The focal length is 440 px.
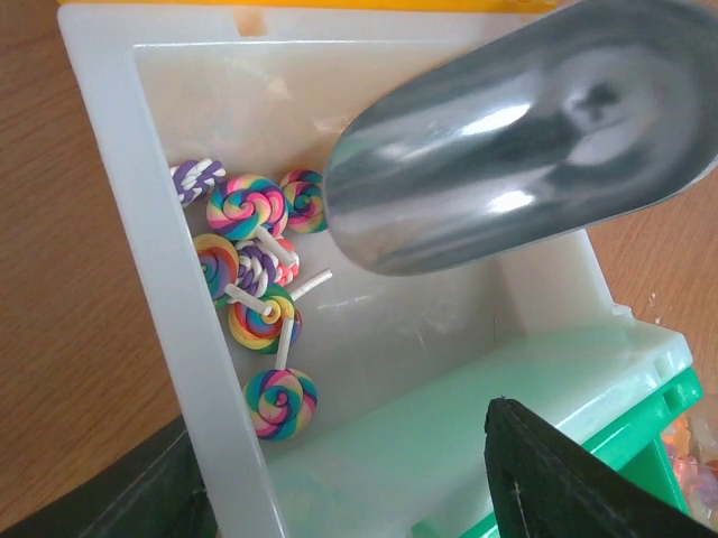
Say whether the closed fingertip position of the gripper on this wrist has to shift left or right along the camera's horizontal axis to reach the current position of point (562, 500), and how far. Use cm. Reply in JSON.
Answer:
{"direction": "right", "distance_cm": 2.9}

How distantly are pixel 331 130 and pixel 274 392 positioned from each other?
0.290 ft

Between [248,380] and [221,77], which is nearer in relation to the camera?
[221,77]

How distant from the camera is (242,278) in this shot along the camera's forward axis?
0.142m

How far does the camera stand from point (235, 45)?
9.4 cm

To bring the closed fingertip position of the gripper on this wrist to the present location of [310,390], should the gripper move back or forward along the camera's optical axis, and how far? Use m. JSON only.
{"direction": "forward", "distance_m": 0.056}

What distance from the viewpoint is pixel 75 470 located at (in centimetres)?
12.8

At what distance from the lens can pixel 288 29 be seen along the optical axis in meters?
0.098

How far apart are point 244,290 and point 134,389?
0.152 ft

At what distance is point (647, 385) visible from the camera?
125 mm

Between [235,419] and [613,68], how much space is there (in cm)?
12.2

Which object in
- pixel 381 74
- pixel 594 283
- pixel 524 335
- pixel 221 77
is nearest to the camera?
pixel 221 77

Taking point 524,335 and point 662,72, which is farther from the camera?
point 524,335

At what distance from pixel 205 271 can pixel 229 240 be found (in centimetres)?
1.3

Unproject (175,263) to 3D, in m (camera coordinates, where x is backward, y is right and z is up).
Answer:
(-0.078, -0.032, 0.001)

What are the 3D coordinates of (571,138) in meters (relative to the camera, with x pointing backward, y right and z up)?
(-0.116, 0.058, 0.036)

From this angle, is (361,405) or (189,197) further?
(361,405)

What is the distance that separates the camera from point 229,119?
0.390 ft

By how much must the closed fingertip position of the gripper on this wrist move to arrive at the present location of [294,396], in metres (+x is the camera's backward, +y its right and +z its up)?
(-0.052, -0.021, -0.008)

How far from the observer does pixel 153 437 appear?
0.240 feet

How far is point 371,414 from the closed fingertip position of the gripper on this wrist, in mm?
73

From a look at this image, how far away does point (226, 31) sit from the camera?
0.302ft

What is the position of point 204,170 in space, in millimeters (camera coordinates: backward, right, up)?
(-136, -47, 31)

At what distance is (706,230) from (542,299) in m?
0.202

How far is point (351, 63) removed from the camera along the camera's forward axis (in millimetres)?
113

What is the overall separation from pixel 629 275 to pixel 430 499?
0.733 ft

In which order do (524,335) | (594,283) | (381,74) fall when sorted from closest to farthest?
1. (381,74)
2. (594,283)
3. (524,335)
